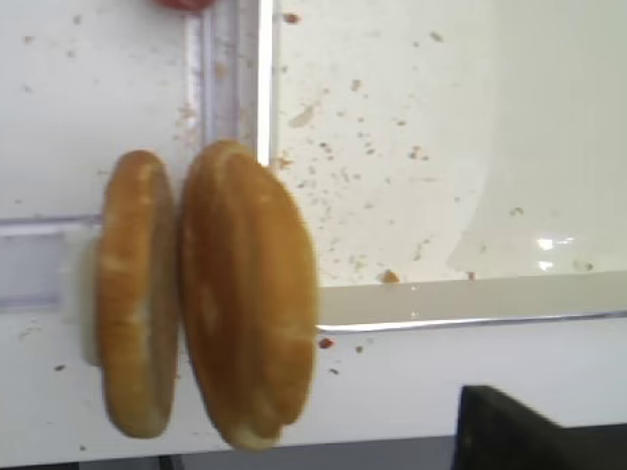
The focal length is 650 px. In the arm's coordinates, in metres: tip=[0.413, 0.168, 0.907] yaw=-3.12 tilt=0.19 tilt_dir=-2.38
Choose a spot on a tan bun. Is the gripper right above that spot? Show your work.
Tan bun: pixel (247, 255)
Going straight down, the gripper lands at: (182, 310)
Offset right in the picture ≈ 0.014 m
Offset up in the picture ≈ 0.023 m
Picture right, in the arm's axes = (cos(yaw), sin(yaw)) = (cos(-3.12), sin(-3.12)) = (-1.000, -0.022)
Picture up, in the arm's axes = (-sin(yaw), cos(yaw)) = (0.022, -1.000)
Move = offset right * picture right + offset up * picture up = 0.014 * (-1.000, -0.022) + 0.023 * (0.022, -1.000) = (-0.013, -0.023) m
Target = tip + move = (0.413, 0.168) + (-0.013, -0.023) = (0.400, 0.145) m
Distance to move = sqrt((-0.013)^2 + (-0.023)^2) = 0.026 m
Lined up (within 0.02 m)? 0.026 >= 0.02, so no
